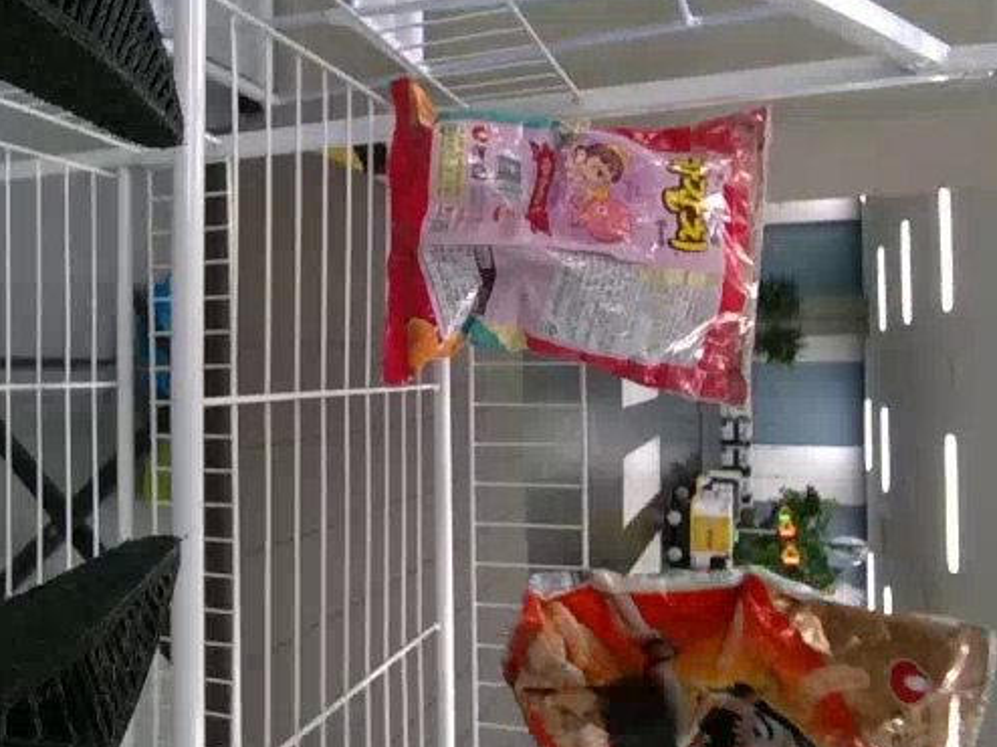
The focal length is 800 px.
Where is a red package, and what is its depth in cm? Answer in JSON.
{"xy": [602, 247], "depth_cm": 43.2}
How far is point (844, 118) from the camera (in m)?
1.480
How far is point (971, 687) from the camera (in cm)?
27.7
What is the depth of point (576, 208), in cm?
43.5
